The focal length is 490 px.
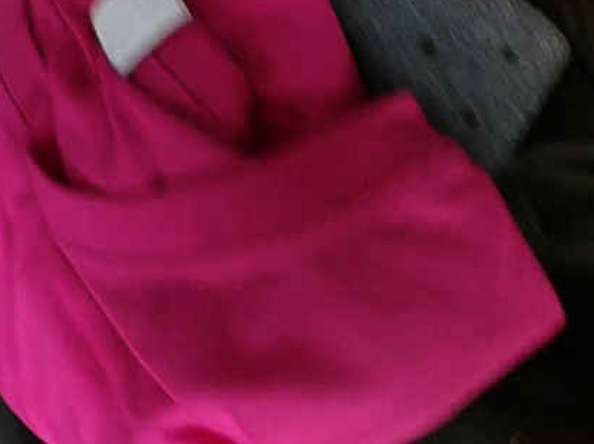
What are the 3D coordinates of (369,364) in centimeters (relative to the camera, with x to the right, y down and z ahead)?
(1.8, 3.6, 12.0)

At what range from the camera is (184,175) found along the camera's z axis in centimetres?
12.6

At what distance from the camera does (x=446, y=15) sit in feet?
0.40

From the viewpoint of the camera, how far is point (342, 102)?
0.13 meters

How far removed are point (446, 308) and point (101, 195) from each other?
0.10 metres

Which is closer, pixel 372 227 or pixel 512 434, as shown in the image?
pixel 372 227

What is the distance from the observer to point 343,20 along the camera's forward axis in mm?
135

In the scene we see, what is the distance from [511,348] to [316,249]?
2.21 inches

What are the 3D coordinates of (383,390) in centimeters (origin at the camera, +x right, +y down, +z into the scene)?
(2.2, 4.3, 12.0)

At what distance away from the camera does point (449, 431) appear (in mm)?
149

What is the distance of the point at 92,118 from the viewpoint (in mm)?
131

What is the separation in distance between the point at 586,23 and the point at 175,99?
114 millimetres

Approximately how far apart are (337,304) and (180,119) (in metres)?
0.06

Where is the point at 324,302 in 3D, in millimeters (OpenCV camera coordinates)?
(7, 20, 122)

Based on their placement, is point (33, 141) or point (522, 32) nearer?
point (522, 32)

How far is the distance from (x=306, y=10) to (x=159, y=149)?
5.6cm

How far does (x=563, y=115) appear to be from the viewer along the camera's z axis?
138mm

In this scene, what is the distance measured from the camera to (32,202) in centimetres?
14.8

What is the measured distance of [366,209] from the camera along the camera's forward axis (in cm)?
12.0

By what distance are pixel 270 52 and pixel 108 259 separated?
0.245ft
